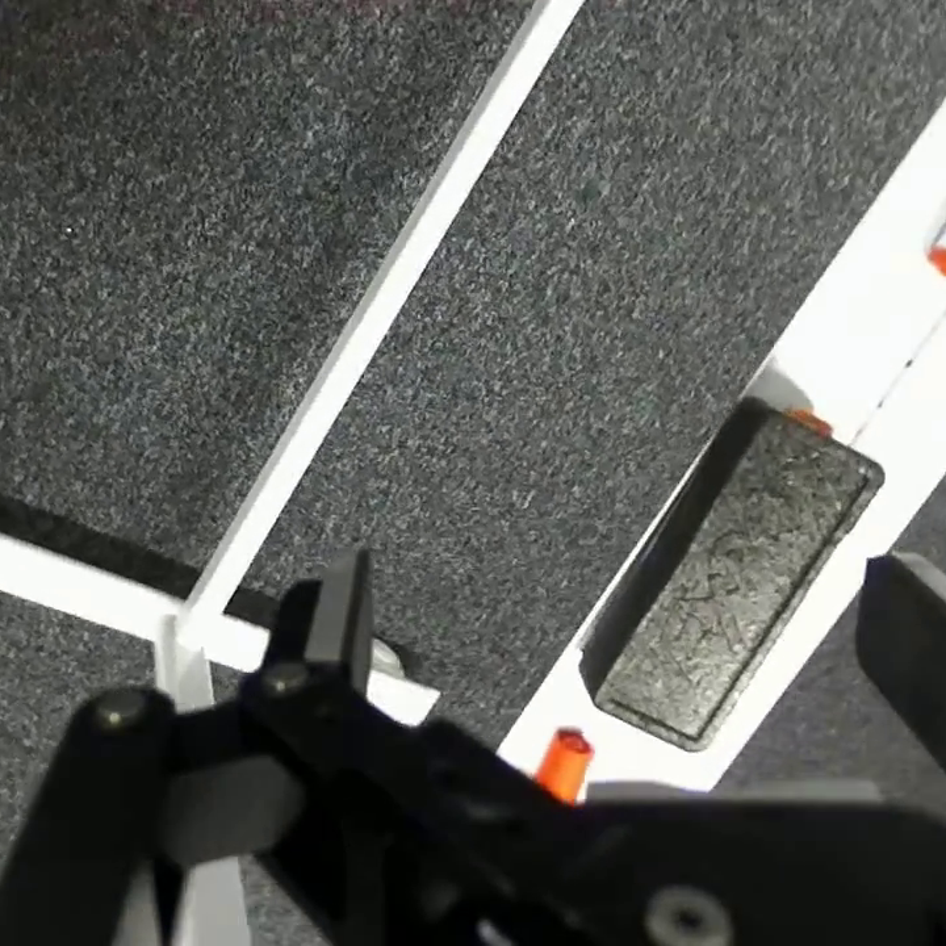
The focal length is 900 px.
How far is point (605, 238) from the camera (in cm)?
115.6
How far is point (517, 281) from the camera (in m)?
1.140
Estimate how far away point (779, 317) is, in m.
1.286
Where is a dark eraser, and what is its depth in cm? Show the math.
Pixel: (778, 488)
Opposite edges: (623, 719), (814, 430)
Size in pixels = √((814 − 623)² + (719 − 430)²) = 346 px
Physical size ≈ 12.4 cm
Depth = focal length × physical size / size in pixels = 900 × 12.4 / 346 = 32.3 cm
